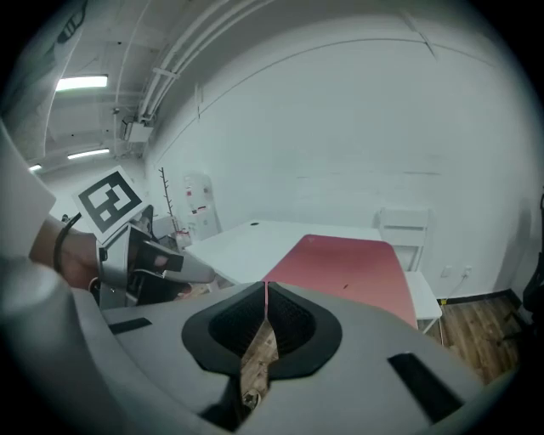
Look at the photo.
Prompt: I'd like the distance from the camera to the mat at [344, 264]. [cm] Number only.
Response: 36.3

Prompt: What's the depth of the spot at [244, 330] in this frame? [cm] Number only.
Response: 7.3

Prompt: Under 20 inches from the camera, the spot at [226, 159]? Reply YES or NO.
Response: NO

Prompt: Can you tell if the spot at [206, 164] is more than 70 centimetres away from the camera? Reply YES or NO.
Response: YES

